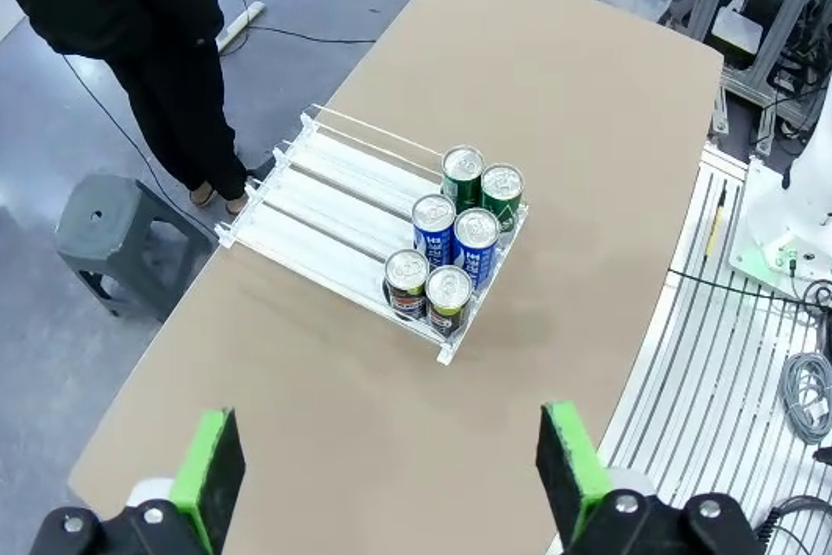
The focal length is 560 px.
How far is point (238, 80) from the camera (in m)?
2.206
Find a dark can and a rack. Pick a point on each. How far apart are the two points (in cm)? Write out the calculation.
Dark can: pixel (408, 268), depth ≈ 63.8 cm
Rack: pixel (328, 217), depth ≈ 81.3 cm
Gap across the image ≈ 12.9 cm
Depth gap = 81.3 - 63.8 = 17.5 cm
Distance = √(gap across the image² + depth gap²) = √(12.9² + 17.5²) = 21.7 cm
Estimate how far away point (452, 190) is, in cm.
69.4
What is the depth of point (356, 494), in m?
0.643
